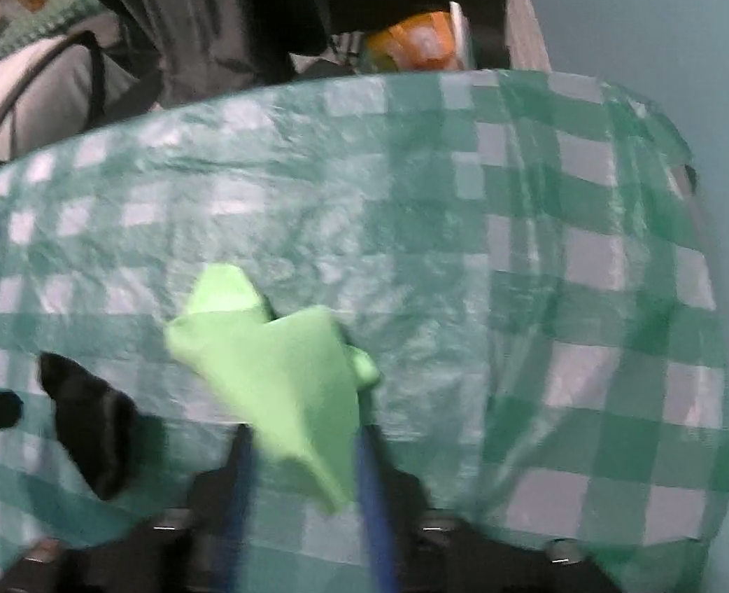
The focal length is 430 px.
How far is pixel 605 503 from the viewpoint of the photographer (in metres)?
0.161

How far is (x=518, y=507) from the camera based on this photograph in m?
0.167

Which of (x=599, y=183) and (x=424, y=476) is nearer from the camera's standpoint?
(x=424, y=476)

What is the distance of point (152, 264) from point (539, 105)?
9.83 inches

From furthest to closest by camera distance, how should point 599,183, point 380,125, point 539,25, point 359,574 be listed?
point 539,25
point 380,125
point 599,183
point 359,574

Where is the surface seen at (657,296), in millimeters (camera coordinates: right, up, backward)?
(147, 3, -179)

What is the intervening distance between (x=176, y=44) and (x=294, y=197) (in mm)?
487

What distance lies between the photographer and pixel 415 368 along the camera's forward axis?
7.66 inches

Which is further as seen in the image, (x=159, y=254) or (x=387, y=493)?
(x=159, y=254)

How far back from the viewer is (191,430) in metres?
0.204

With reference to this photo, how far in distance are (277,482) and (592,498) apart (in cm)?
15.1

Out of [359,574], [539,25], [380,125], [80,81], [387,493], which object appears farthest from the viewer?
[80,81]

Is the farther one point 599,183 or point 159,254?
point 159,254

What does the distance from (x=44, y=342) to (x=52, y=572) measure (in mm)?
253

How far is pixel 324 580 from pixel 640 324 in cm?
19.4

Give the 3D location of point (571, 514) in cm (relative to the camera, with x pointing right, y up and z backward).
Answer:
(9.8, -9.5, -16.2)

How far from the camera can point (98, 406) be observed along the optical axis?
0.177 m

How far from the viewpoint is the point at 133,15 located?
19.38 inches

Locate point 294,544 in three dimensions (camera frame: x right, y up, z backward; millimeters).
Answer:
(-31, -117, -179)

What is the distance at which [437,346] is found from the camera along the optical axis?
0.196m

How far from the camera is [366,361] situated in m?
0.197

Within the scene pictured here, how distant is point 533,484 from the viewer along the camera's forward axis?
169mm

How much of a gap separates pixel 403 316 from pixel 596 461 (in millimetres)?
116
